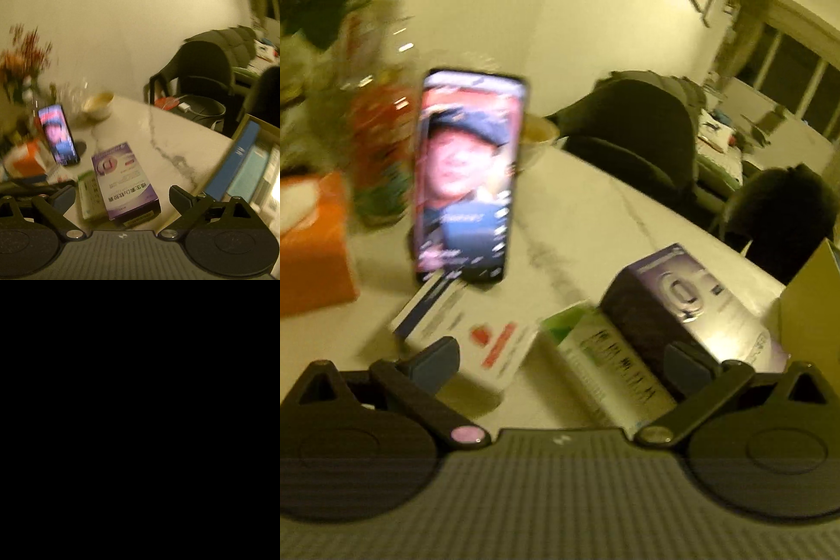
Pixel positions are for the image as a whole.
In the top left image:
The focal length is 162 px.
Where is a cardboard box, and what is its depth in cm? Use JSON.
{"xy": [244, 122], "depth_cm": 21.3}
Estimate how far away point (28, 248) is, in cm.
4.3
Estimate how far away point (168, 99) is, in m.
1.008
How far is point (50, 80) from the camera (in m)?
0.615
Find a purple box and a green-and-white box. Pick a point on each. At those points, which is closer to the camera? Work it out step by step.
Purple box: at (125, 181), depth ≈ 24.0 cm
Green-and-white box: at (89, 196), depth ≈ 29.3 cm
Compare the depths: 24.0 < 29.3
Closer: purple box
